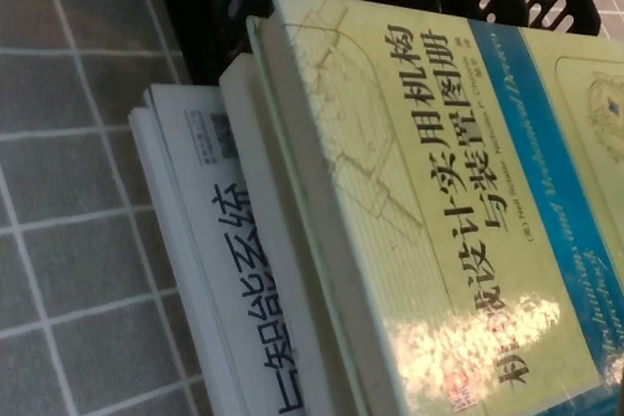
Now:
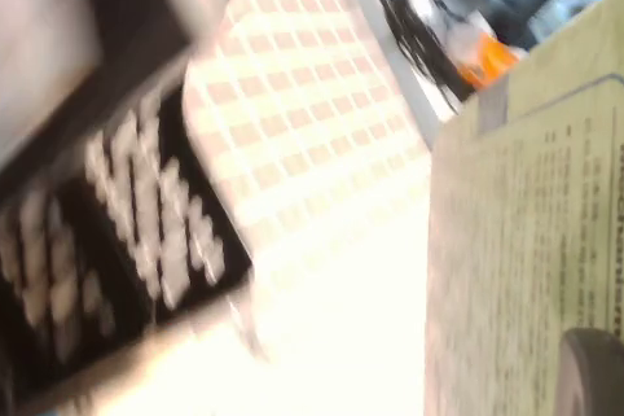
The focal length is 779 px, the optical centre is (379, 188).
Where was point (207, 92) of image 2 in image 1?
out of view
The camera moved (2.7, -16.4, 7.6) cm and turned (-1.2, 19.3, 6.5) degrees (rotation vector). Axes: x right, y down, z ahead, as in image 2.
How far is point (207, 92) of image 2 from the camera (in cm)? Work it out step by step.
Same point in image 1: out of view, so can't triangulate
Depth ≈ 74.1 cm
